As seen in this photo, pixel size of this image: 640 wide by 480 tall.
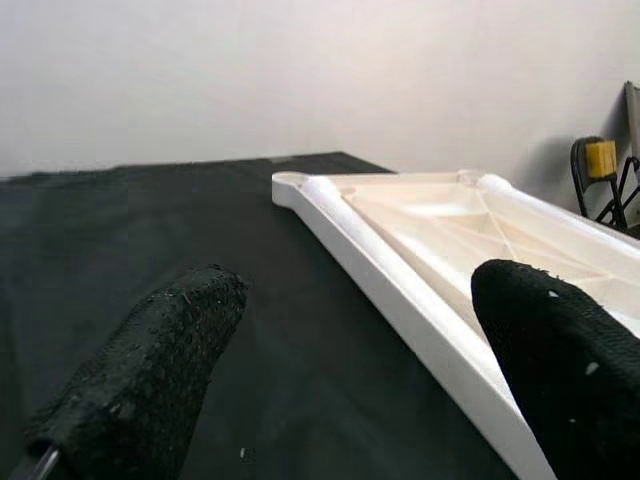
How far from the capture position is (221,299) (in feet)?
0.292

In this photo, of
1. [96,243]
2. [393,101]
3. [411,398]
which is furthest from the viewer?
[393,101]

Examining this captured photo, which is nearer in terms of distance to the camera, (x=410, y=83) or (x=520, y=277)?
(x=520, y=277)

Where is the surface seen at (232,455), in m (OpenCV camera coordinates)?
(-0.052, 0.122, 0.230)

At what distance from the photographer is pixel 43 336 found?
29.4cm

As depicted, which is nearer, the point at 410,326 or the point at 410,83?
the point at 410,326

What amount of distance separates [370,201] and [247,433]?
0.383 meters

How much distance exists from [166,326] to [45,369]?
0.863 ft

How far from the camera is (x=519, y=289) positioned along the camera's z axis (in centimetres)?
8.3

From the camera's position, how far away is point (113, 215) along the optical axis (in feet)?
1.597

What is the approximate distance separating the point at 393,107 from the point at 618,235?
0.539 metres

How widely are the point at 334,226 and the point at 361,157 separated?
19.45 inches

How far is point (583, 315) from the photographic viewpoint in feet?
0.232

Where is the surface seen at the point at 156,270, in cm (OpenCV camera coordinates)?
(-16.1, 2.9, 39.3)

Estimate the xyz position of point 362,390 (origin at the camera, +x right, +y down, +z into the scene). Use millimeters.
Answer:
(28, 107, 289)

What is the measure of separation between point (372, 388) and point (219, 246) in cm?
24.3

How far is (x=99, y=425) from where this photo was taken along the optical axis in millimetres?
54

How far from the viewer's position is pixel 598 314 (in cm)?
7.1

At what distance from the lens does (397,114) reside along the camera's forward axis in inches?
35.99

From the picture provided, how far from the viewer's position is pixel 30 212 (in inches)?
18.23

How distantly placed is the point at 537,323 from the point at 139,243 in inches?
17.00

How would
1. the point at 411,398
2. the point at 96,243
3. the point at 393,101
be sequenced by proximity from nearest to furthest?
1. the point at 411,398
2. the point at 96,243
3. the point at 393,101

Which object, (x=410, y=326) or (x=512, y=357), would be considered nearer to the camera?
(x=512, y=357)
